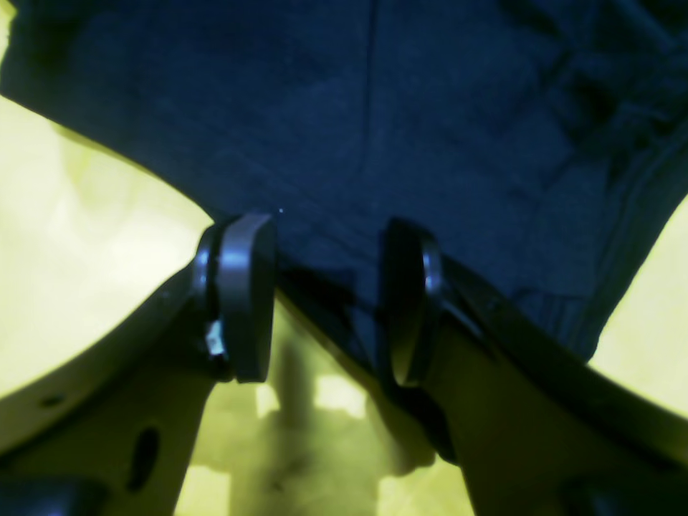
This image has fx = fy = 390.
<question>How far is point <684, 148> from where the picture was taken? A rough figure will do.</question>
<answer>16 cm</answer>
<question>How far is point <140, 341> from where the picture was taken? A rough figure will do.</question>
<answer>7 cm</answer>
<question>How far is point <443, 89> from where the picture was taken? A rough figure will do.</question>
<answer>14 cm</answer>
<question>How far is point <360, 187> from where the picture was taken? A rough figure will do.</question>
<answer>14 cm</answer>
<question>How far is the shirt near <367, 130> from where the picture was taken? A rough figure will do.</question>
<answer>14 cm</answer>
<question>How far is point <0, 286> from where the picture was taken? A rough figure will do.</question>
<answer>14 cm</answer>
